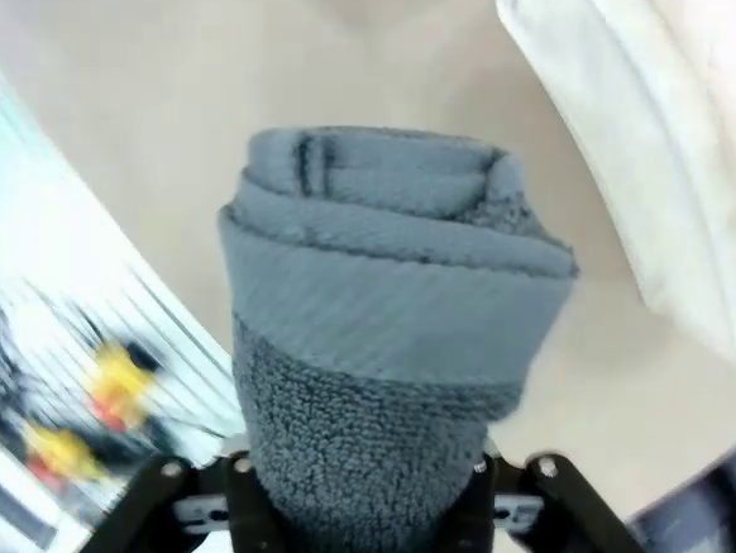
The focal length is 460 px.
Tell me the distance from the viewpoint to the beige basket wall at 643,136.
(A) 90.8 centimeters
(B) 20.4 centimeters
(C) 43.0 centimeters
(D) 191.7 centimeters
(B)
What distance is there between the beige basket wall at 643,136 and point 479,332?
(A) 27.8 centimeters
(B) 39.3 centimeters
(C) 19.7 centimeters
(C)
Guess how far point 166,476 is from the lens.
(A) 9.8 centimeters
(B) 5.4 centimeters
(A)
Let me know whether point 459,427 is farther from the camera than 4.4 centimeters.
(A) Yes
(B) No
(A)
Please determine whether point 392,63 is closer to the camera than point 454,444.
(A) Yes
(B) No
(B)
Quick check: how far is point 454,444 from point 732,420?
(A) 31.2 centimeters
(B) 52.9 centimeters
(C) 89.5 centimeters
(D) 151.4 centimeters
(B)
